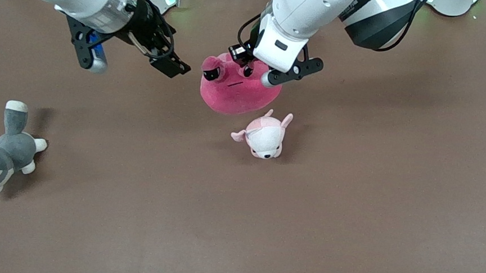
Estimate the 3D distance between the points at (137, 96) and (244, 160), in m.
0.42
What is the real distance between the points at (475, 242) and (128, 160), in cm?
102.3
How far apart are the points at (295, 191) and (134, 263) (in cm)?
48.1
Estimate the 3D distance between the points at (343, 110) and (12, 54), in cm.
113.0
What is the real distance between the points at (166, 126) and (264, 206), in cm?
40.1
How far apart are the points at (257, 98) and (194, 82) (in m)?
0.44
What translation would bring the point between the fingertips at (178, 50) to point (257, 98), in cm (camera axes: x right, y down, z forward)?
14.0, 8.1, 13.1
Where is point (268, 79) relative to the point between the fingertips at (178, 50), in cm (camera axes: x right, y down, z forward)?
18.2, 6.9, -10.0
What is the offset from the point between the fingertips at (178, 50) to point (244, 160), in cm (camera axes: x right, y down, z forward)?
7.2, 24.6, 39.1
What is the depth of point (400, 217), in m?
1.04
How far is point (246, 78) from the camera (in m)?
0.80
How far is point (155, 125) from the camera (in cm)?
115.6
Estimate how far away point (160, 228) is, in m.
1.04
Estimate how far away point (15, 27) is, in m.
1.29
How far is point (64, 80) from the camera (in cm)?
121.6
